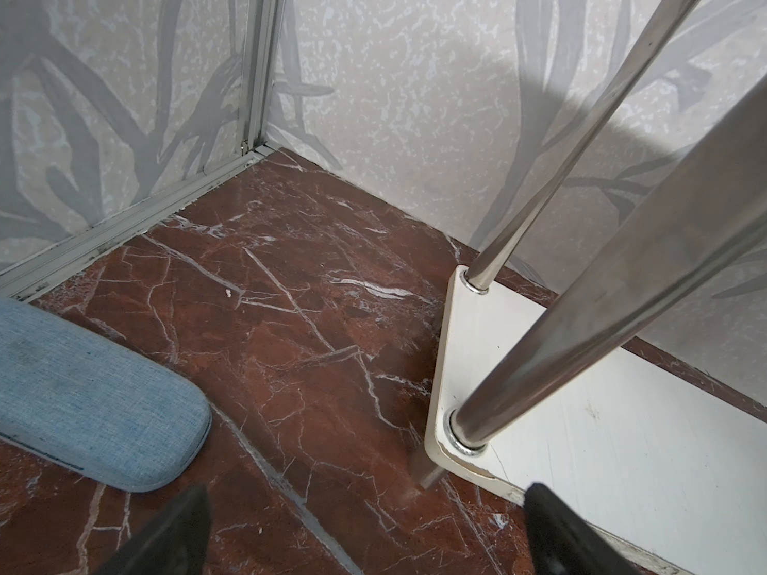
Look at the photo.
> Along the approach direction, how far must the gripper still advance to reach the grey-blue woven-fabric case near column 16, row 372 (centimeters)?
8.8
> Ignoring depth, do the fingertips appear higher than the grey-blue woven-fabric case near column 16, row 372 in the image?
no
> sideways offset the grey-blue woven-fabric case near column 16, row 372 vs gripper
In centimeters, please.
18.3 left
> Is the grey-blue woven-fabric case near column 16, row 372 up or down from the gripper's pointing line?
down
